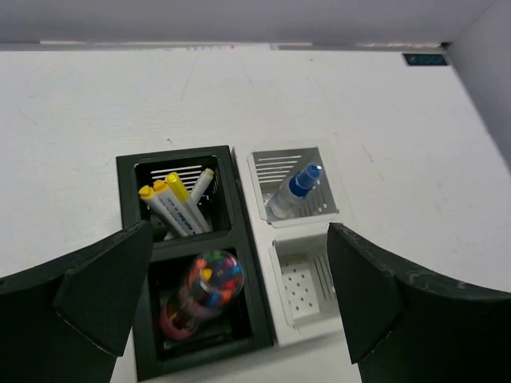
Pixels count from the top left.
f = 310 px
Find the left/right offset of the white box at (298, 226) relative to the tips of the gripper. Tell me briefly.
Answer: For the white box at (298, 226): 2.0 in to the right.
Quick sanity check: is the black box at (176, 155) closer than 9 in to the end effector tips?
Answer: yes
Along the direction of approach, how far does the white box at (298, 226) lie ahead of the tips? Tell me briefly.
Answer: Approximately 3.3 in.
